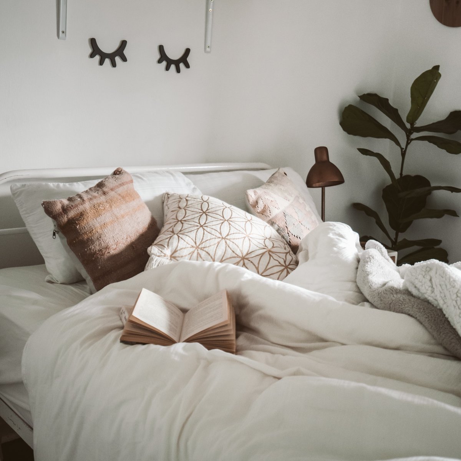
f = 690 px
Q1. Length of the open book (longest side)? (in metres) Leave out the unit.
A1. 0.29

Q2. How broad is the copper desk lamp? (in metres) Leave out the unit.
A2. 0.14

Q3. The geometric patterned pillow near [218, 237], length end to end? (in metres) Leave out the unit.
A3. 0.44

